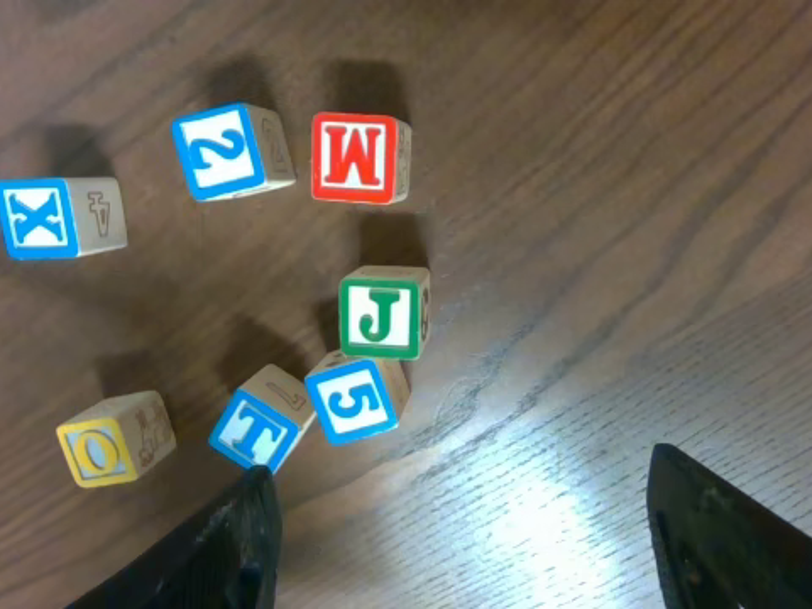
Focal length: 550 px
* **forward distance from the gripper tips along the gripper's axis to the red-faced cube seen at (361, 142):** 4.9 inches.
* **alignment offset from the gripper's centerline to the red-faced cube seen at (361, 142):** 1.2 inches to the left, then 1.7 inches up.
